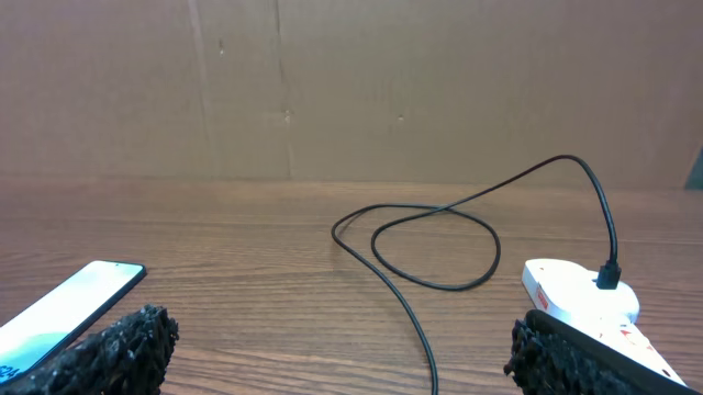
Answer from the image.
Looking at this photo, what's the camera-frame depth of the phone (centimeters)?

It's 32.2 centimetres away.

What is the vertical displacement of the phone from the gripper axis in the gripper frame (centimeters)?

17.7 centimetres down in the tool frame.

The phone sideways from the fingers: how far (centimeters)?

I'd say 28.4 centimetres left.

